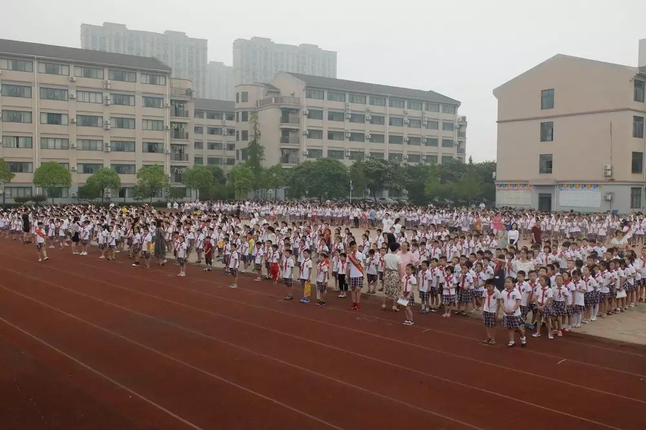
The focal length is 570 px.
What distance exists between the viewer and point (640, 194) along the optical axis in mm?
36844

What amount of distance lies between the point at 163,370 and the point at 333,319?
4.29 m

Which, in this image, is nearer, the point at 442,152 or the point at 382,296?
the point at 382,296

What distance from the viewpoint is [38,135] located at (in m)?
51.5

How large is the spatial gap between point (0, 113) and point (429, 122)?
48078mm

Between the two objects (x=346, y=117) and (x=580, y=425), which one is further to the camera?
(x=346, y=117)

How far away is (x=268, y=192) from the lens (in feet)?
200

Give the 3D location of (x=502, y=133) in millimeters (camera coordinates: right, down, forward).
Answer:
(13182, -6009, 41781)

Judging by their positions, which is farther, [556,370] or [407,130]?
[407,130]

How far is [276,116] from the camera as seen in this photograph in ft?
212

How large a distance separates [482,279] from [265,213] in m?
27.8

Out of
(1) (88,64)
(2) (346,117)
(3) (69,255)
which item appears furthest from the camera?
(2) (346,117)

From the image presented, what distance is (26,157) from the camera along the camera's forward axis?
5125cm

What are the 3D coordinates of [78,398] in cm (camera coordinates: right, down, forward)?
(-329, 246, 764)

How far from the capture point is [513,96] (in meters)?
41.0

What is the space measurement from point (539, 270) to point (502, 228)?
43.5ft

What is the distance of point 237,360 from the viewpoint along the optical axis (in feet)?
30.3

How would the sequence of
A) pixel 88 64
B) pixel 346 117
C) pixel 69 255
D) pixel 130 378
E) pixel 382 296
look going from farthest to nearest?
pixel 346 117, pixel 88 64, pixel 69 255, pixel 382 296, pixel 130 378

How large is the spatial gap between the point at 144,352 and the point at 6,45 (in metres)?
52.2

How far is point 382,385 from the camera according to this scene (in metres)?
8.12

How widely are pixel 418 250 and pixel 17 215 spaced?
2422 cm

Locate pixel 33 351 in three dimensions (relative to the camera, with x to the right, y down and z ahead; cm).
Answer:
(-489, 231, 960)

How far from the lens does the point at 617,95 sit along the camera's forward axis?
35.8 metres
